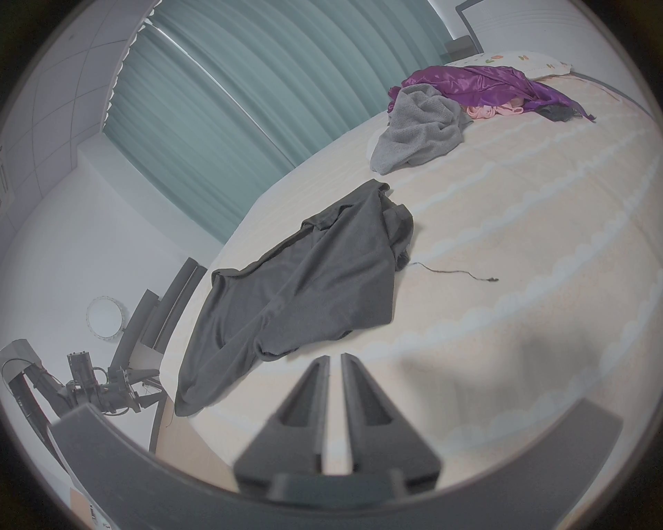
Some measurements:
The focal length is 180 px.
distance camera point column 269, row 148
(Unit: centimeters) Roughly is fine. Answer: 137
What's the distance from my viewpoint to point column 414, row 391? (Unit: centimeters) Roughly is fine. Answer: 10
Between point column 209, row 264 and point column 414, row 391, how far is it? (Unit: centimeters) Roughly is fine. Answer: 268
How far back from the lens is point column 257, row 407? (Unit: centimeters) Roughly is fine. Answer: 17
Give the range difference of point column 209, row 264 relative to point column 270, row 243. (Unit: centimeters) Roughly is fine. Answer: 171
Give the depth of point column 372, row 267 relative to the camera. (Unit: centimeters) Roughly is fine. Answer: 17
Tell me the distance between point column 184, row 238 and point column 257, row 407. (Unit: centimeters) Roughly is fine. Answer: 259
